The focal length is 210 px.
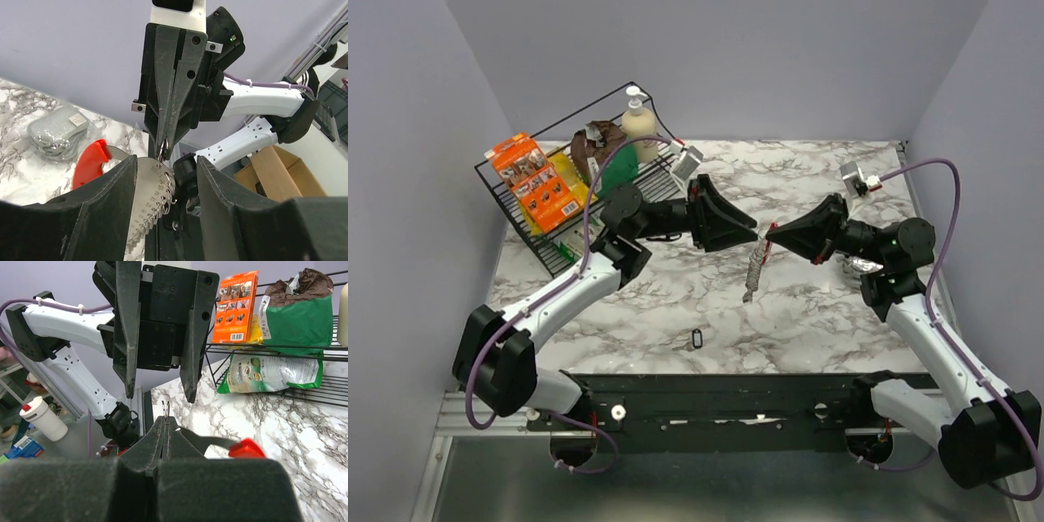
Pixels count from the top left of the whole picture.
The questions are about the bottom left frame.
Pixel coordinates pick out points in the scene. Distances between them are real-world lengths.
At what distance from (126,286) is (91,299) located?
1.948 ft

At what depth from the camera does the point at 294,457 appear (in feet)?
1.465

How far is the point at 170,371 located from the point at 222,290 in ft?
1.218

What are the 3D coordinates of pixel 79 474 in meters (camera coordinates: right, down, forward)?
(-0.015, 0.013, 0.032)

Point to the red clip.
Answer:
(247,448)

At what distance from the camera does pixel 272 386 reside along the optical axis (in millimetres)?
568

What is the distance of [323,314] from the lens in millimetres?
409

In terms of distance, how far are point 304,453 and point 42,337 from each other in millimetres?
600

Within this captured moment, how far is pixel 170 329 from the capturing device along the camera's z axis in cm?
21.4

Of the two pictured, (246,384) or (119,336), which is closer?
(119,336)

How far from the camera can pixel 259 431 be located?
0.526 m

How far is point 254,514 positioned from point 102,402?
1.855 feet

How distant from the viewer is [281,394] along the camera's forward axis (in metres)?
0.588

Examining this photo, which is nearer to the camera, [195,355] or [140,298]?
[195,355]

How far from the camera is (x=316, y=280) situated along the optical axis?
0.414 metres

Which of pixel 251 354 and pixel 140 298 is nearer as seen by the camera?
pixel 140 298

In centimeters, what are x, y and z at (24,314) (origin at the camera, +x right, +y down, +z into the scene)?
(-28.4, -14.7, 39.8)

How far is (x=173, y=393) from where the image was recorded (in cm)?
78.8
